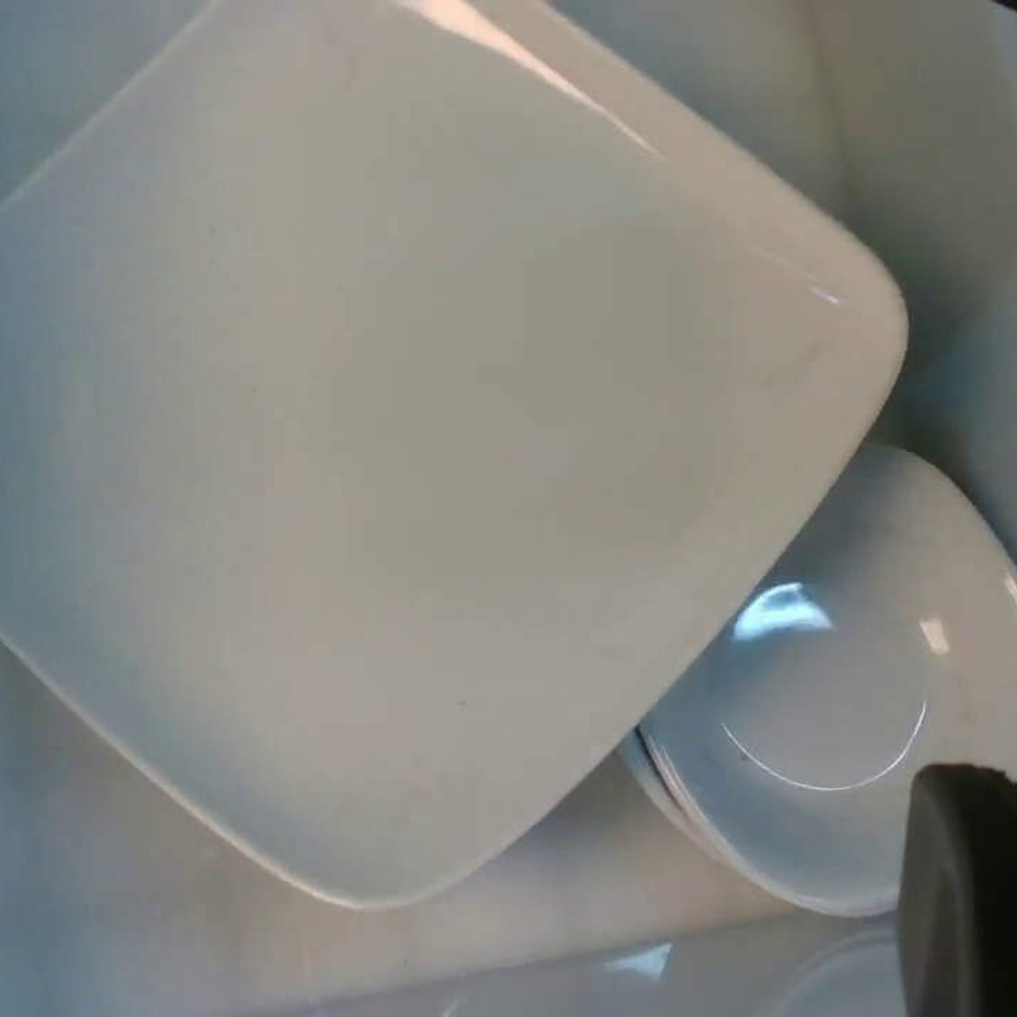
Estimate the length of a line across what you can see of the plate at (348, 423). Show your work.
Physical span ≈ 27.0 cm
Opposite edges: (82, 719), (653, 85)
Span in the image = √((653 - 82)² + (719 - 85)²) = 853 px
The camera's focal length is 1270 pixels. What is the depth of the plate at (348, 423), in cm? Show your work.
Depth = focal length × physical span / span in the image = 1270 × 27.0 / 853 = 40.2 cm
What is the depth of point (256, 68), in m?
0.424
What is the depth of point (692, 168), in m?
0.425
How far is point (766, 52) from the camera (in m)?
0.468
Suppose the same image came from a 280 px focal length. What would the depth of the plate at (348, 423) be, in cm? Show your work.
Depth = focal length × physical span / span in the image = 280 × 27.0 / 853 = 8.9 cm
